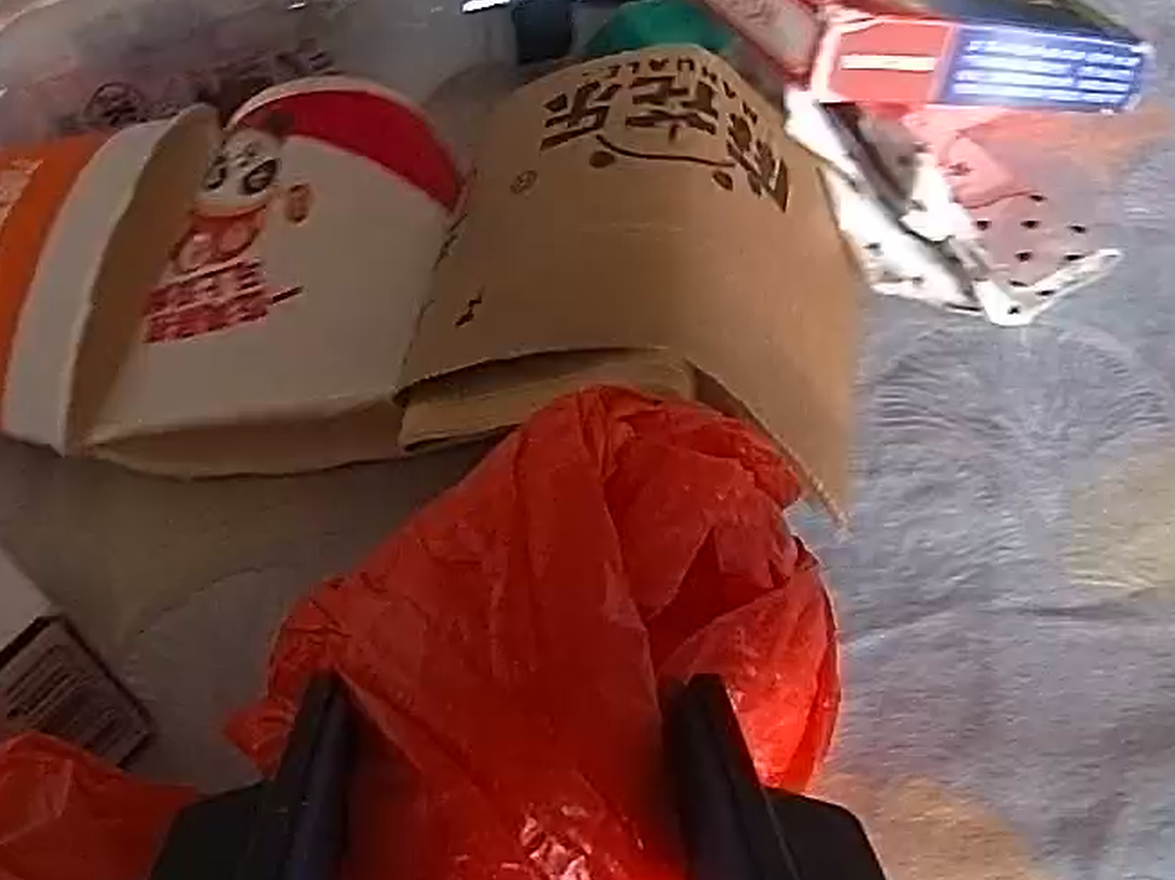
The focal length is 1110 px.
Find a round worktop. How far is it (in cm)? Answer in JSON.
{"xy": [1152, 575], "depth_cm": 16.4}
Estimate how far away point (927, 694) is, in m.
0.159
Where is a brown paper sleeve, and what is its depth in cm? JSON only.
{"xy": [651, 250], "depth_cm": 16.9}
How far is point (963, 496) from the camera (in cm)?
18.2
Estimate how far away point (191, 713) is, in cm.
17.7
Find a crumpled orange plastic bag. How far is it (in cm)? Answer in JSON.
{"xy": [525, 717], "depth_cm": 11.0}
